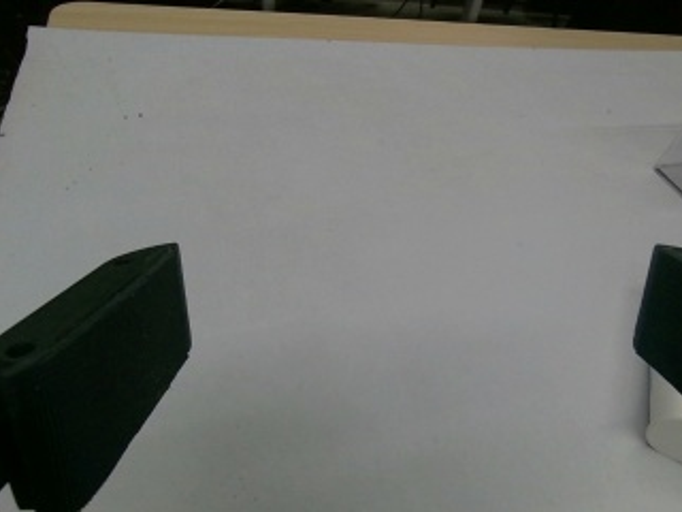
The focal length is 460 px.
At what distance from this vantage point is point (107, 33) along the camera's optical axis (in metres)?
0.329

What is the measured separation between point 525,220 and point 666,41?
49.8 cm

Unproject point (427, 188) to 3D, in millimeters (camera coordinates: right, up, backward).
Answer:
(50, 39, -265)

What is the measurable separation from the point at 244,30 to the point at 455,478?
381mm

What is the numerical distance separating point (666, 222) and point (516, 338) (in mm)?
155

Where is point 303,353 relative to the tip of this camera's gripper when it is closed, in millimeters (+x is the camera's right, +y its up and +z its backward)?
(-34, -37, -76)

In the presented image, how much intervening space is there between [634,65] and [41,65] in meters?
0.501

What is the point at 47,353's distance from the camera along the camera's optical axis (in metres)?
0.059

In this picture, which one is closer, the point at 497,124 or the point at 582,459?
the point at 582,459

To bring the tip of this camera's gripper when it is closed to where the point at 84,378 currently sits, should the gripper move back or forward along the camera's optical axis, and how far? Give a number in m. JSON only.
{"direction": "back", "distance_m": 0.046}

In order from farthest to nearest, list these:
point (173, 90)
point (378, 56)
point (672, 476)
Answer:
point (378, 56)
point (173, 90)
point (672, 476)

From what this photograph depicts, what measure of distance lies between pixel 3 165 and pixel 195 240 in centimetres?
10.1

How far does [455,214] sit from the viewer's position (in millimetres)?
253

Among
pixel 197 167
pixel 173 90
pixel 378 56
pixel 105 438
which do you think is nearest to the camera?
pixel 105 438

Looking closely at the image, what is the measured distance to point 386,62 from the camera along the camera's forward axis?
0.362 m

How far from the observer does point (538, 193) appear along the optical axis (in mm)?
277

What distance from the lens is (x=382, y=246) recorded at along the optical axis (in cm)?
23.1

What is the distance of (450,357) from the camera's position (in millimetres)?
193

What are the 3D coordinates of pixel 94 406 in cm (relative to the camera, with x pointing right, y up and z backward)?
(-3.4, -2.1, -6.7)

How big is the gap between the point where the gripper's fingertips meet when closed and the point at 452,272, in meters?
0.120

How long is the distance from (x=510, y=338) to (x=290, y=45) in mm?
276

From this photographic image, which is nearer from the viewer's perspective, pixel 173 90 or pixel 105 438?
pixel 105 438

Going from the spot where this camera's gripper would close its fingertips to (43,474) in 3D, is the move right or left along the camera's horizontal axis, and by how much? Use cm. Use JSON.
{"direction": "left", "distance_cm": 5.6}

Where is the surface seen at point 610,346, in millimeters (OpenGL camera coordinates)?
(127, -43, -206)

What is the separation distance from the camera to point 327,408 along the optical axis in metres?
0.173

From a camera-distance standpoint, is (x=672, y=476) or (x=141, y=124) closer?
(x=672, y=476)

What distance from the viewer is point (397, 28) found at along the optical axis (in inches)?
17.94
